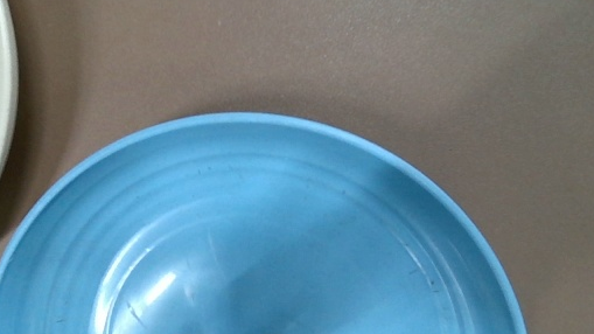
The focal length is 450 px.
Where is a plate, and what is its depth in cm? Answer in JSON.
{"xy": [224, 230], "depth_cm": 17.6}
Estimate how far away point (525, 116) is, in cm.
16.6
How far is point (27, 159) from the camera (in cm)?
18.5
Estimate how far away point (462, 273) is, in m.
0.156
